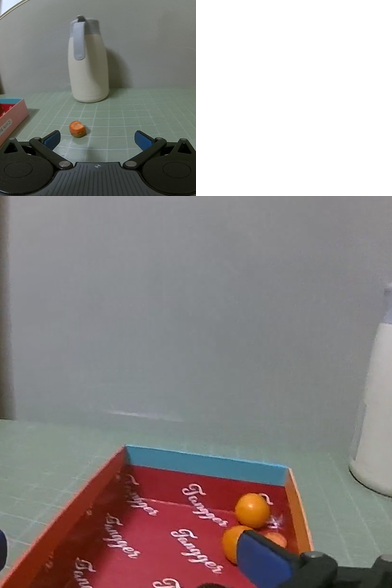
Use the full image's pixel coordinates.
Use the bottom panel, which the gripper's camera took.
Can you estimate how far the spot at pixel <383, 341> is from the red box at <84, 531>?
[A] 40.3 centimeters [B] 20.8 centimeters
[A]
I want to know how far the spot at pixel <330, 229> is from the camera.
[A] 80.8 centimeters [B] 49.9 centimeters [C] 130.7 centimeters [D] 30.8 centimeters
[B]
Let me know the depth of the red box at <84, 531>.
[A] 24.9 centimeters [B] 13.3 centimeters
[A]
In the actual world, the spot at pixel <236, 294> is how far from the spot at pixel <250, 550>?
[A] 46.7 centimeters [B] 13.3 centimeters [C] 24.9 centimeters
[A]
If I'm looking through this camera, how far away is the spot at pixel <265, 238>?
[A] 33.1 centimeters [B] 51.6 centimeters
[B]
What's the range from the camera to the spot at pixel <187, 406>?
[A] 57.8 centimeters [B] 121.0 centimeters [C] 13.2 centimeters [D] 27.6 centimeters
[A]
